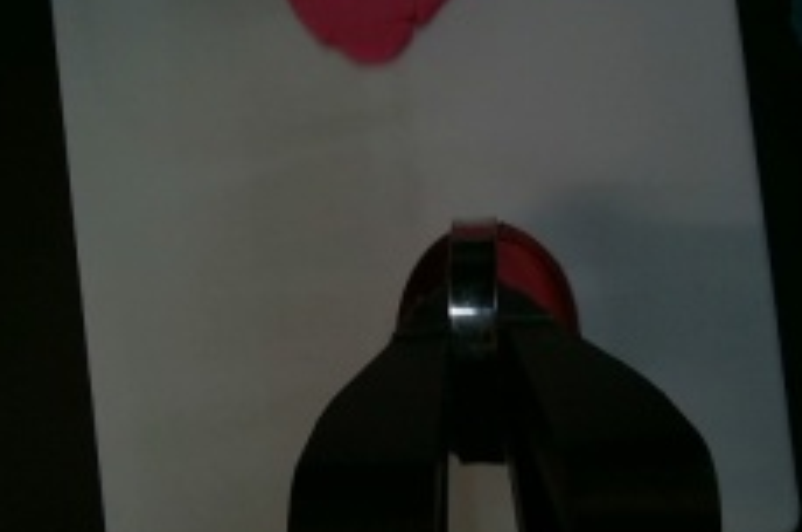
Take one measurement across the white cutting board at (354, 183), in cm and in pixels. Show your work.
True span: about 25.9 cm
Edges: (74, 212), (750, 143)
Span in the image = sqrt((750 - 74)^2 + (212 - 143)^2) = 680 px
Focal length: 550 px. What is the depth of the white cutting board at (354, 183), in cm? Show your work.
Distance = focal length * true span / span in the image = 550 * 25.9 / 680 = 20.9 cm
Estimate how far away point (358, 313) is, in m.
0.204
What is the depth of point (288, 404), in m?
0.208
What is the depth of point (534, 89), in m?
0.197
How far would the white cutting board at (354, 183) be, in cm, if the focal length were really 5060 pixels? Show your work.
Distance = focal length * true span / span in the image = 5060 * 25.9 / 680 = 192.7 cm
